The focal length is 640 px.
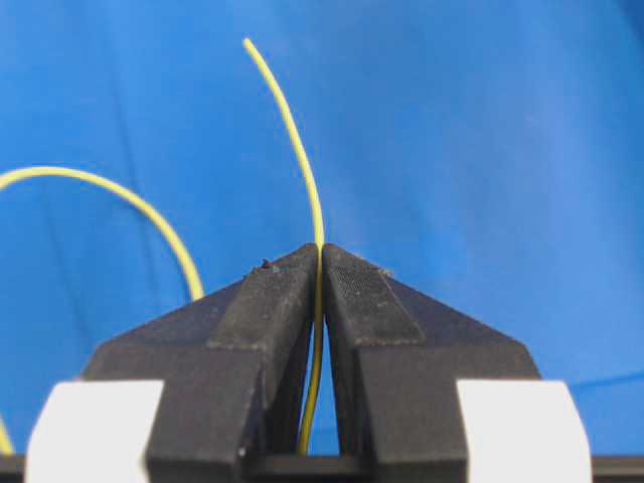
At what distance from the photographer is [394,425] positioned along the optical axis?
0.217 feet

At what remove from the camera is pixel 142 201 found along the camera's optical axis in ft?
0.767

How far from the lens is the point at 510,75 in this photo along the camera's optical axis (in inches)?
10.32

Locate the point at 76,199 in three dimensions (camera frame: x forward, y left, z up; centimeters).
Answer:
(23.3, 8.5, 1.4)

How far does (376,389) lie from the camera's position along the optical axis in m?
0.071

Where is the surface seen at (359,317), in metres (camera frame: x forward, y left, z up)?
(0.094, -0.007, -0.012)

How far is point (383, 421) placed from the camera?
67 mm

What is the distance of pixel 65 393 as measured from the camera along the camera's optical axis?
0.070m

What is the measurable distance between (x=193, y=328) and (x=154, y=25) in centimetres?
18.9

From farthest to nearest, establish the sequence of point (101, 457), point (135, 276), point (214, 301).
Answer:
point (135, 276) → point (214, 301) → point (101, 457)

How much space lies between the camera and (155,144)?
0.785 ft

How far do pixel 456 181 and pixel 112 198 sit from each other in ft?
0.430

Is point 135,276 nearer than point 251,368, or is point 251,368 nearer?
point 251,368

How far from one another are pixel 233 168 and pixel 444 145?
0.272 ft

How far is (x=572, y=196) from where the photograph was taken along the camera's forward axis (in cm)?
25.9

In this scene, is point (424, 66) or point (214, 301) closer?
point (214, 301)

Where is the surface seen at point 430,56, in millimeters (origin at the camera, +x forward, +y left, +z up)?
(257, -48, 72)

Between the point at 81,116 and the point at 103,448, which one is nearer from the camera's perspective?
the point at 103,448

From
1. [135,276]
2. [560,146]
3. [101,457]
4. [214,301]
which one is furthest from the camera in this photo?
[560,146]

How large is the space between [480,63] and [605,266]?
0.096m

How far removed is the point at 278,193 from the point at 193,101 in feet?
0.156

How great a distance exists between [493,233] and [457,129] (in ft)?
0.144

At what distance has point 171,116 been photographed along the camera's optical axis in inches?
9.50
